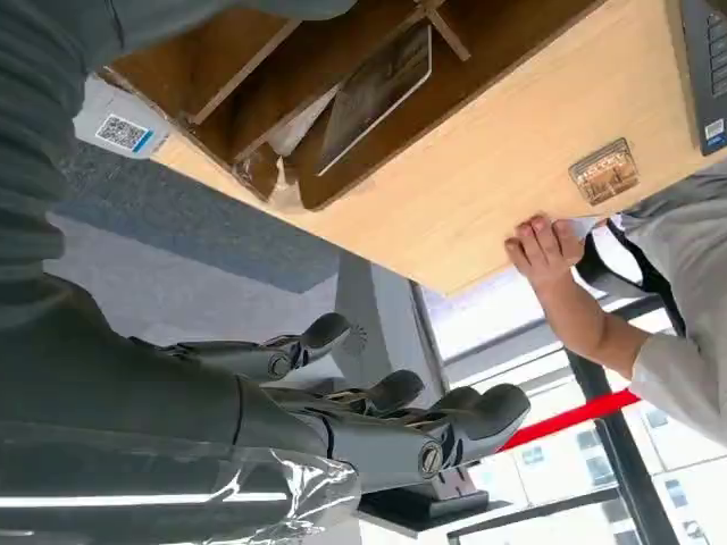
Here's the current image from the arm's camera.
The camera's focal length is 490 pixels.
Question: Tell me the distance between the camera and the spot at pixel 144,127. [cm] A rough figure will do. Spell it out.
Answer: thirty centimetres

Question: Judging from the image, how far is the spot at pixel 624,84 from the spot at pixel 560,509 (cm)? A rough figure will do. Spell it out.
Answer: three hundred sixty-one centimetres

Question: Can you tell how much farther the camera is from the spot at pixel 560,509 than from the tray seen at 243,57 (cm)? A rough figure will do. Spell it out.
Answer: three hundred eleven centimetres

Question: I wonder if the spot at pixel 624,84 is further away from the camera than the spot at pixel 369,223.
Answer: no

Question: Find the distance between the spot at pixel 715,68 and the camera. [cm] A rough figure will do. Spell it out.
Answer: thirty-seven centimetres

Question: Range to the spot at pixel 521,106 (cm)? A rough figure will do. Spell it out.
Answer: thirty-eight centimetres

